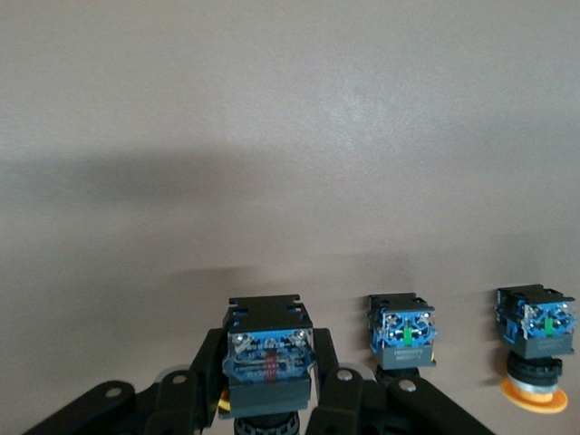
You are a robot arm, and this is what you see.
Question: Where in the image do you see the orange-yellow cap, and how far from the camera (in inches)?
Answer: (536, 401), 9.2 inches

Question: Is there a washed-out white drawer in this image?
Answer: no

